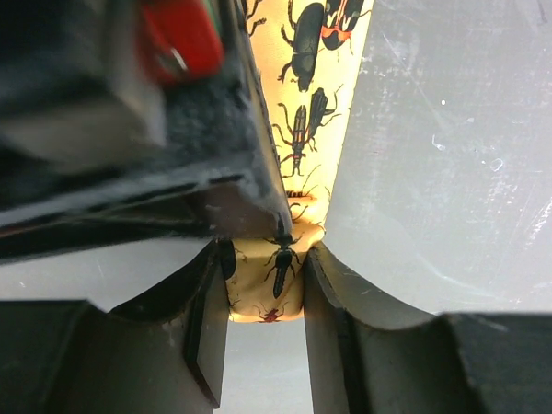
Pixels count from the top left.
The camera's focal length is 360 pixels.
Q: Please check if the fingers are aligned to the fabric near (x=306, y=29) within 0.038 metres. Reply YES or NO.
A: NO
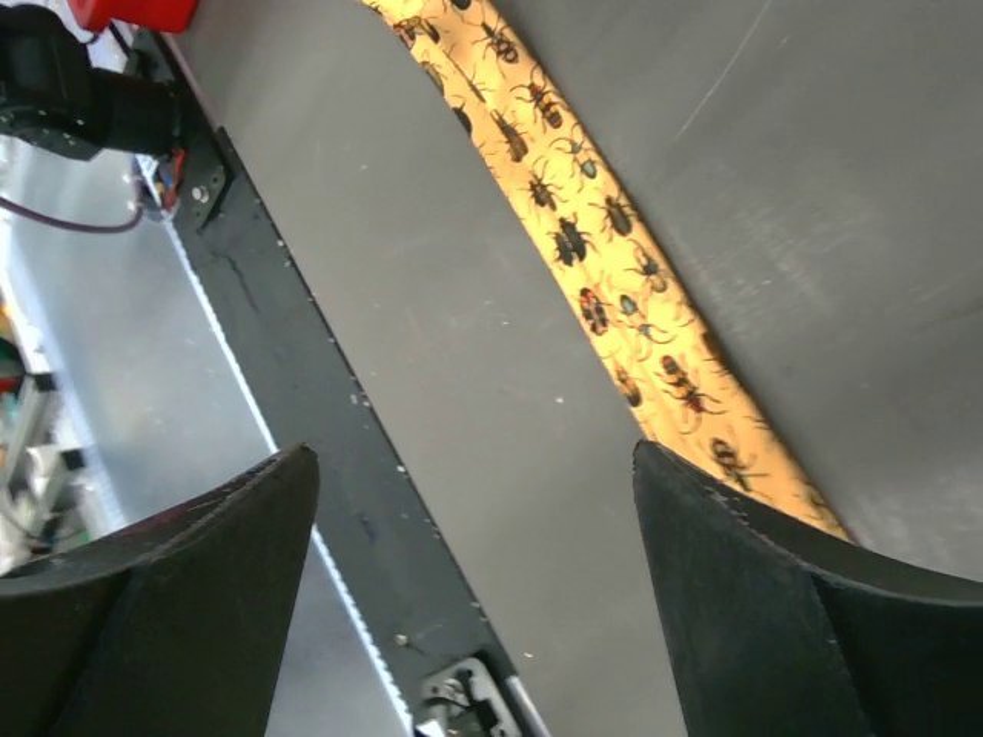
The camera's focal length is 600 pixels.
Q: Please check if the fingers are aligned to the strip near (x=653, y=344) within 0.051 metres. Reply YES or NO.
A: NO
